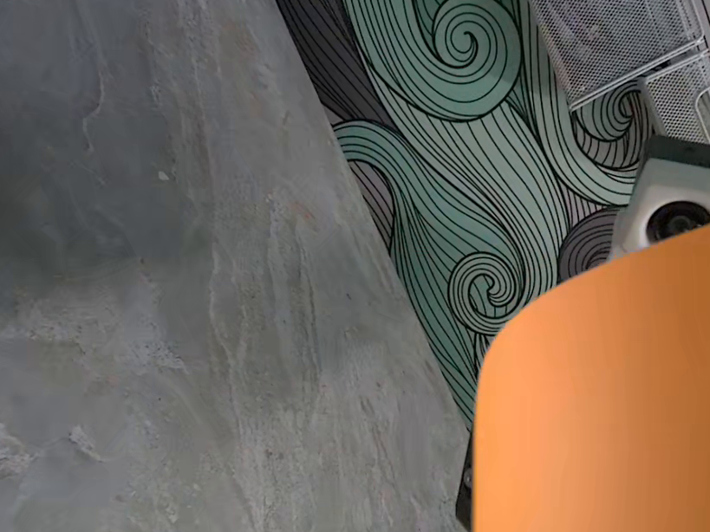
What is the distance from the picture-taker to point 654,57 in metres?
0.559

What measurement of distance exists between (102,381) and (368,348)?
29.9cm

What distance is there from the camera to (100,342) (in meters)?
0.376

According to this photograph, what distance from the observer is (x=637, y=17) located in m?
0.564

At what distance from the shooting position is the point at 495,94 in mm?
717

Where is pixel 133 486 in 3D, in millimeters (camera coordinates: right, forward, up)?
(-117, 356, -114)

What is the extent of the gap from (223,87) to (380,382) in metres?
0.308

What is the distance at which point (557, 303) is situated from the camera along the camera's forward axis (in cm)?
10.5

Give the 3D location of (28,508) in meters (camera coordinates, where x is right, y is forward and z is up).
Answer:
(-0.148, 0.312, -0.106)

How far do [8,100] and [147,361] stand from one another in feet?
0.537

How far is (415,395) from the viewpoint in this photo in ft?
2.208

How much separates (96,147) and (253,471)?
230 millimetres

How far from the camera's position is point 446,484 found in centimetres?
65.7

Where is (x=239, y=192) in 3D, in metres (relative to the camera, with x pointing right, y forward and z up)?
(-0.094, 0.537, 0.059)

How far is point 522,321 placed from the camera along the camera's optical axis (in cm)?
10.7

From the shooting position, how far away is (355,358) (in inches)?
23.44

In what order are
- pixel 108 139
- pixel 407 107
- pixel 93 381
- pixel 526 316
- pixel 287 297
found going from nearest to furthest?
pixel 526 316
pixel 93 381
pixel 108 139
pixel 287 297
pixel 407 107

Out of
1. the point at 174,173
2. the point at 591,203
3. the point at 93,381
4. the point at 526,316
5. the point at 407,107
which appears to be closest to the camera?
the point at 526,316

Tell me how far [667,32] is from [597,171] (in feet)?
0.582

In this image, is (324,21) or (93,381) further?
(324,21)

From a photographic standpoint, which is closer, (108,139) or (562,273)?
(108,139)

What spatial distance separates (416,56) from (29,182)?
499 mm

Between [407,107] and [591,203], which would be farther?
[407,107]
